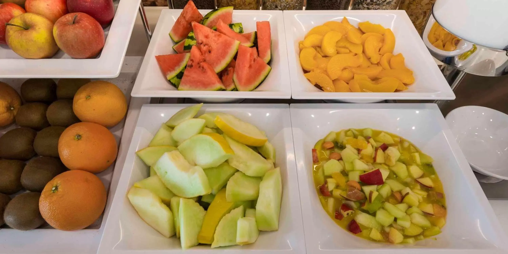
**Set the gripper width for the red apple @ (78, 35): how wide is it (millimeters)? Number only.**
66

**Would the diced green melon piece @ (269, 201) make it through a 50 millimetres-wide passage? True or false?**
true

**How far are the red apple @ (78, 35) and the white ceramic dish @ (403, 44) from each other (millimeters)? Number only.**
541

